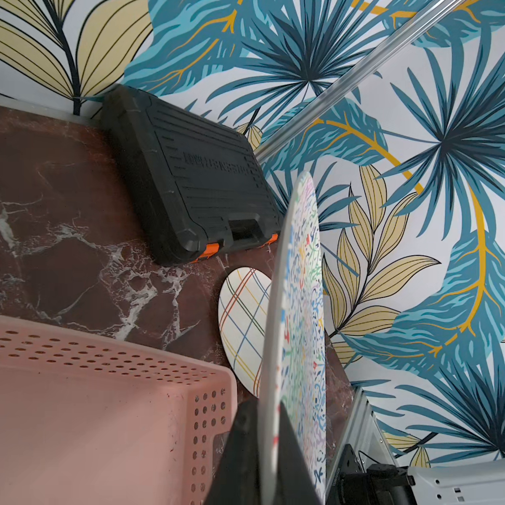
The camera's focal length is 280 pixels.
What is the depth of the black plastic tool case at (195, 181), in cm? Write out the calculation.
Real size: about 27.3 cm
Edge pixels: (163, 100), (223, 251)
Size in the image = sqrt((223 - 163)^2 + (251 - 100)^2) = 162 px
Depth = focal length * real size / size in the image = 280 * 27.3 / 162 = 47.2 cm
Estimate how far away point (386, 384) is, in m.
0.806
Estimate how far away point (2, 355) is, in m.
0.248
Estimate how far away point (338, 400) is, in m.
0.711
